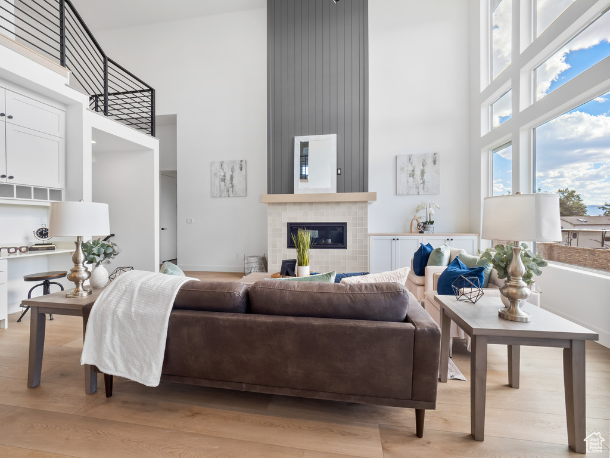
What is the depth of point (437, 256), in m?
3.170
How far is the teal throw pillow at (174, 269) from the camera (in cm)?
193.3
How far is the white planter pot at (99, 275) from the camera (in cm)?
203.5
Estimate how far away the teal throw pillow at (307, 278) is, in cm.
167.0
